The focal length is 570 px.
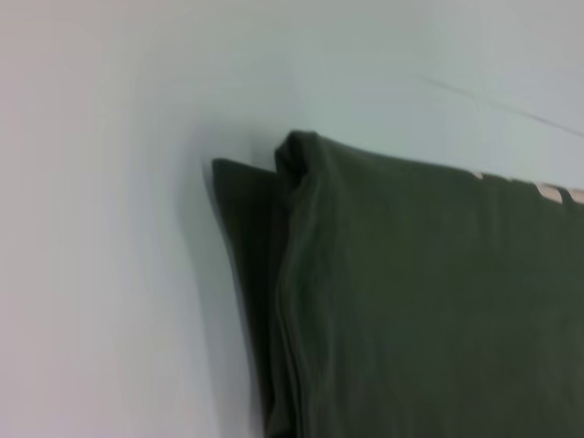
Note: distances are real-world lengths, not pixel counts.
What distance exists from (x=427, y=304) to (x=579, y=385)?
139 millimetres

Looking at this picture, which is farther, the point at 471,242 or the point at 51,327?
the point at 471,242

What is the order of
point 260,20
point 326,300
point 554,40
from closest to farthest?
point 326,300 → point 260,20 → point 554,40

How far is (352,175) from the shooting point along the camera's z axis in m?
0.292

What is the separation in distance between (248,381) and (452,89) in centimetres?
30.5

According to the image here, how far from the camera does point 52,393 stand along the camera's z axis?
200 mm

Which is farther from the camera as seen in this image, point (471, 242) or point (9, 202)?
point (471, 242)

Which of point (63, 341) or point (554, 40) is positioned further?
point (554, 40)

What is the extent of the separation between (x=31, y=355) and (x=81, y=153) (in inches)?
3.49

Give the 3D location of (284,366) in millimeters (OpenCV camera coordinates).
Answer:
(-3, 62, 240)

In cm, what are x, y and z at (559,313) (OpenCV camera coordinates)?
(18.2, 6.4, 39.7)

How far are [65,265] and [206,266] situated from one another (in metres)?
0.061

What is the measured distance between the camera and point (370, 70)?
400mm

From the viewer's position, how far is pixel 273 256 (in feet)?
0.875

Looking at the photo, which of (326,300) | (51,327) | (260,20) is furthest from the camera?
(260,20)

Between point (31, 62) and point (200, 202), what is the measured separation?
0.094 m

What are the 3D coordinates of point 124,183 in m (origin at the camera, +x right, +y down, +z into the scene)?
(-0.074, -0.016, 0.253)

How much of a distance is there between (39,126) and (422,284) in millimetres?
209

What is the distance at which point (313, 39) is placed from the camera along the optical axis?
0.376 metres

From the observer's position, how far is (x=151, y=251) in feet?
0.805

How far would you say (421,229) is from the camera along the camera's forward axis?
0.334 meters

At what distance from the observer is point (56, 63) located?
259 millimetres

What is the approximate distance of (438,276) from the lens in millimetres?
332
